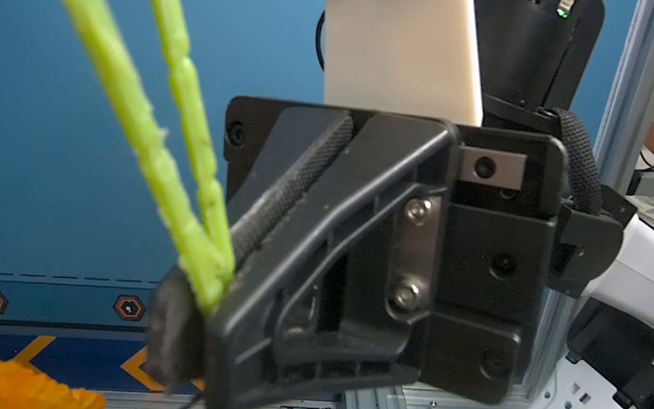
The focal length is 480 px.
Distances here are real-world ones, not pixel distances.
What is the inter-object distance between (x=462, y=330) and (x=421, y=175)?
44 mm

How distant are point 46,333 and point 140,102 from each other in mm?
788

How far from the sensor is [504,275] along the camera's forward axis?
0.13 meters

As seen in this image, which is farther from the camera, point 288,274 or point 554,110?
point 554,110

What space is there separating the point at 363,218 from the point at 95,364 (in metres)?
0.77

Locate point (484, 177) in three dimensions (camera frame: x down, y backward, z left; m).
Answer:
(-0.008, -0.138, -0.044)

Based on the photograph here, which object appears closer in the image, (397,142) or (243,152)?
(397,142)

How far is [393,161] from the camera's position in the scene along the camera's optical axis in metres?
0.11

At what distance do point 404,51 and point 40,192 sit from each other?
62.4 centimetres

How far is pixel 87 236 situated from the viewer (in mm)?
648

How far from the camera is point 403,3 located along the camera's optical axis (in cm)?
12.9

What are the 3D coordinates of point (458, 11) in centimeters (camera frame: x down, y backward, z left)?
(-4.7, -12.4, -3.4)

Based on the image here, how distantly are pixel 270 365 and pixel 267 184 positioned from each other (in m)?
0.04

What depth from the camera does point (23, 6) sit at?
51.9 cm

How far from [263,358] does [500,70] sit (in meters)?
0.16

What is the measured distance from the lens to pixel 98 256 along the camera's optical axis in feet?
2.17

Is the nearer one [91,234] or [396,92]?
[396,92]

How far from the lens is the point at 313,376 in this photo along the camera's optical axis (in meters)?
0.10

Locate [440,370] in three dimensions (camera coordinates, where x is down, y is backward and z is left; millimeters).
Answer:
(43, -137, -31)

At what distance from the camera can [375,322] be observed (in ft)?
0.41

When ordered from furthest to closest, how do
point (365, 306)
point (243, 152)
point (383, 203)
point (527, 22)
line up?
point (527, 22), point (243, 152), point (365, 306), point (383, 203)

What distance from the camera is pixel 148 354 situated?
7.6 cm

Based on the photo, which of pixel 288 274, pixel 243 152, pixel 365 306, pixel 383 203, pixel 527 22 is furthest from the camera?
pixel 527 22
